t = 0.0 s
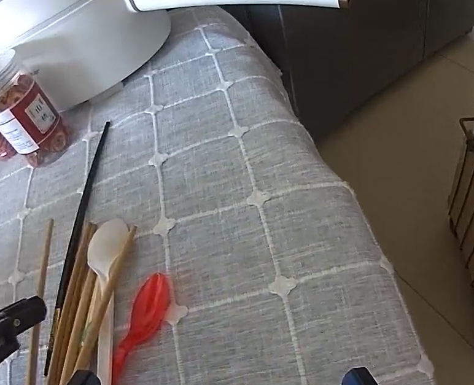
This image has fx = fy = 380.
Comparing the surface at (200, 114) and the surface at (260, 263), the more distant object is the surface at (200, 114).
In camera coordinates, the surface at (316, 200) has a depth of 10.2 inches.
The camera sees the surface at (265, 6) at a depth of 18.4 inches.
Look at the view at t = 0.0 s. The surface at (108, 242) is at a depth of 10.4 inches.
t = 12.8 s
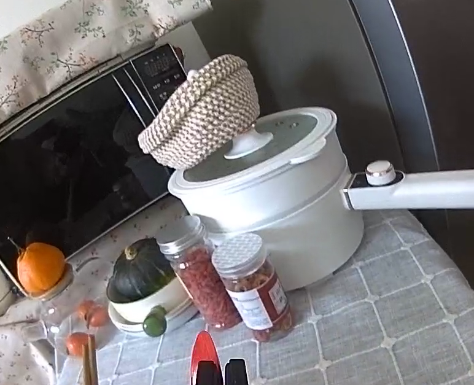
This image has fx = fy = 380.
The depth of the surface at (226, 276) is 15.2 inches.
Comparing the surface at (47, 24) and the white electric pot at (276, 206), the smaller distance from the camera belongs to the white electric pot at (276, 206).
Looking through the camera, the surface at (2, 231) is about 21.6 inches away.
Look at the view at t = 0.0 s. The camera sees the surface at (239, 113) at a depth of 12.8 inches.
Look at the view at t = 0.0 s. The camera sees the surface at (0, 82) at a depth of 11.0 inches.
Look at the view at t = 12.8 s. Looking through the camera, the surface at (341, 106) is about 24.7 inches away.
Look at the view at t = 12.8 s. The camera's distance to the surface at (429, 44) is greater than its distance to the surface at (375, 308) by 2.5 inches.
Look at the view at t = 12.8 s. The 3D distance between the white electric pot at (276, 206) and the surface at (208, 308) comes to 6.2 inches.
